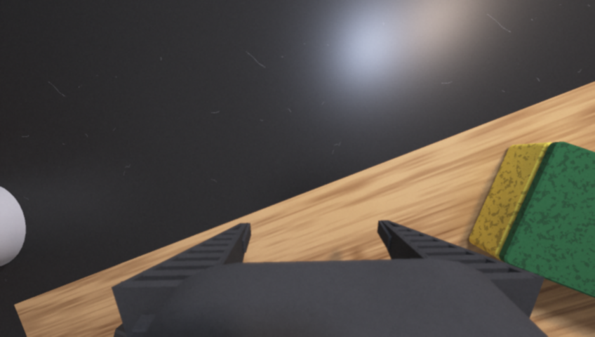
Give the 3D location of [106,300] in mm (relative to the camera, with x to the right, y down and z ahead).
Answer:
(-159, 109, 202)

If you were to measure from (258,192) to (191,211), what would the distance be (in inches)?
2.24

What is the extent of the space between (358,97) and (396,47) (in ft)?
0.140

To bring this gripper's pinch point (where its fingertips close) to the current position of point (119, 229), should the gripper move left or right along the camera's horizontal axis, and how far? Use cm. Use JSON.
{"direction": "left", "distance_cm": 15.5}

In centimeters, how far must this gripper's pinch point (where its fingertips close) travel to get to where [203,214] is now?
10.1

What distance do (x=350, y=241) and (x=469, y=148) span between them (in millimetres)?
105

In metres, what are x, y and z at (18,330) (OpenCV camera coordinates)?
(-0.245, 0.142, 0.213)

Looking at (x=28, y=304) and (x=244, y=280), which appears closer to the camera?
(x=244, y=280)

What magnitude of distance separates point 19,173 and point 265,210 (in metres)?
0.215

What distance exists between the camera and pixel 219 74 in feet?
0.604

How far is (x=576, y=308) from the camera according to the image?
164 millimetres

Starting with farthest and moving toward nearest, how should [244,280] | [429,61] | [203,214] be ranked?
[203,214] → [429,61] → [244,280]

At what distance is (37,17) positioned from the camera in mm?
198

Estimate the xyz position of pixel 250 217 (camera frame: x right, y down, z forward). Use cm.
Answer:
(-3.6, 3.7, 18.6)

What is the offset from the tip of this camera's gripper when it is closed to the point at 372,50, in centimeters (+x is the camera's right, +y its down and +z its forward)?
(4.4, -11.6, 3.7)

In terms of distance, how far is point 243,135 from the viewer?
184mm

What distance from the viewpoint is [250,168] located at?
185mm

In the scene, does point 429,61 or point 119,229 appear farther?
point 119,229

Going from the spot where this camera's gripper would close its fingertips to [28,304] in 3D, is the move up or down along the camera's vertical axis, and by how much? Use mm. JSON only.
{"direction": "down", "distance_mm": 85}

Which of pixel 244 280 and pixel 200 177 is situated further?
pixel 200 177

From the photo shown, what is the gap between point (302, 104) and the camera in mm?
179

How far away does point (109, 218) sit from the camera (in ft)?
0.653

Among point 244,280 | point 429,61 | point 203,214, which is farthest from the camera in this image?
point 203,214

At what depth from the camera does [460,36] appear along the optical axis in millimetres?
165

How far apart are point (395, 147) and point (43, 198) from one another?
0.289 metres

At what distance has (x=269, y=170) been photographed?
7.22 inches

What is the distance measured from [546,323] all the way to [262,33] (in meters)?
0.286
